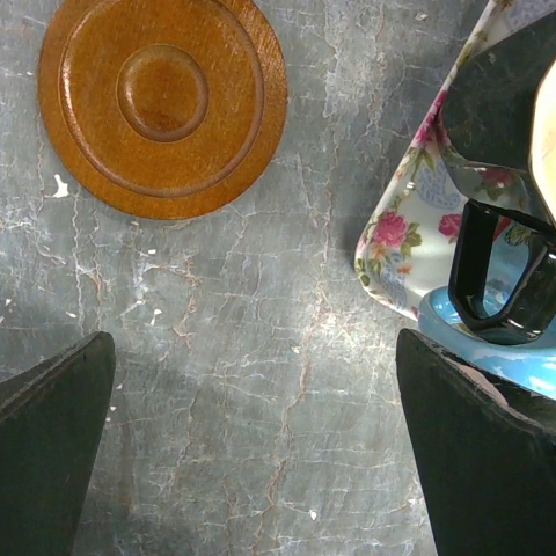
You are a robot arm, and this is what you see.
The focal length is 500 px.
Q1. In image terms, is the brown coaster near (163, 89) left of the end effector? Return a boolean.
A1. True

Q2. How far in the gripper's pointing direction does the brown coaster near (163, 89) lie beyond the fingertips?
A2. 12.6 centimeters.

